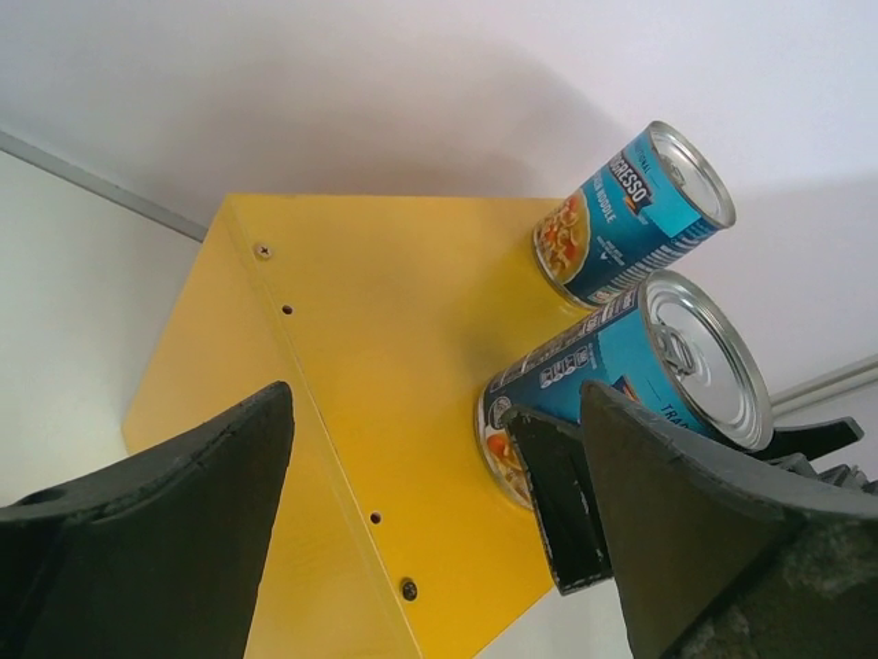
To reach the small can located at <656, 199>, the hand has to go right.
The approach depth from the fingertips to the small can located at <656, 199> is about 18.9 cm.
